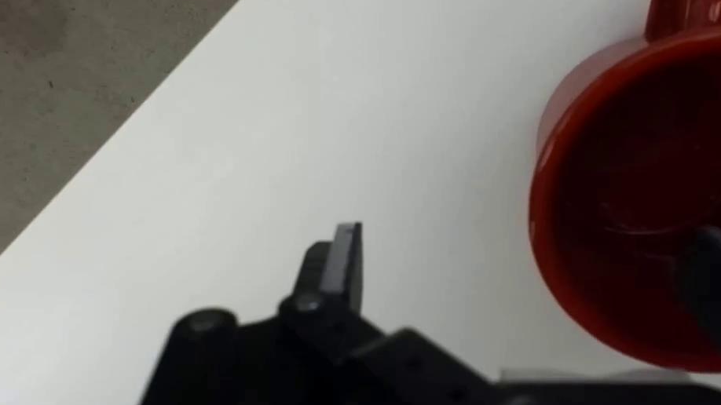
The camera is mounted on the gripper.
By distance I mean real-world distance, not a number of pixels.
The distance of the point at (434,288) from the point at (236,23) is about 0.140 metres.
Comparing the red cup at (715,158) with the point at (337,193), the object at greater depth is the point at (337,193).
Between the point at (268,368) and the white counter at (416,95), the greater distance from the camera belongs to the white counter at (416,95).
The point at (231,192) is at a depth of 0.264 metres.
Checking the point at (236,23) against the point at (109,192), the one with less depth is the point at (236,23).
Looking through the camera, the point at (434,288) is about 0.255 metres away.
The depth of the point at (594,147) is 0.215 metres.
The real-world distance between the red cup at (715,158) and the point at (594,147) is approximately 0.044 metres.
